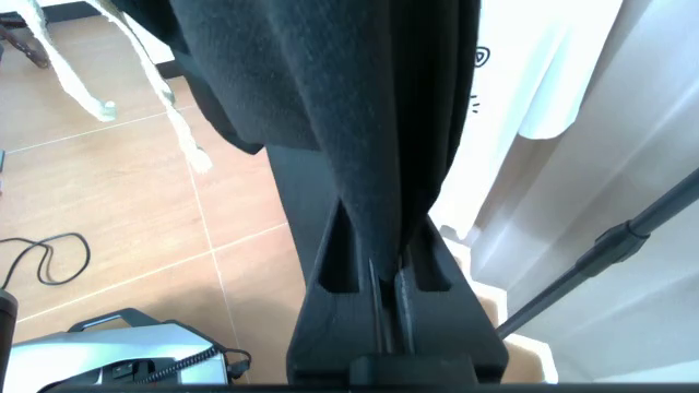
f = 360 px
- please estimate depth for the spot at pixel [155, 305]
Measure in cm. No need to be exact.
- 110 centimeters.
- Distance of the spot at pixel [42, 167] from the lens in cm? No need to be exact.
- 139 centimeters.
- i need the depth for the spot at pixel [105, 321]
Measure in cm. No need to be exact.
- 87 centimeters.
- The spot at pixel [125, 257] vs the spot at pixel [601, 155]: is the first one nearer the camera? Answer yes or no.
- No.
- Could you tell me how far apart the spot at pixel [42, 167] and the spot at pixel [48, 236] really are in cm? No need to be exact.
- 36 centimeters.
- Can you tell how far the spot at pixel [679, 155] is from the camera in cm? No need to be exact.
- 55 centimeters.
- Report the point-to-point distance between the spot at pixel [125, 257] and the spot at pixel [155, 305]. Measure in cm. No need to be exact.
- 22 centimeters.
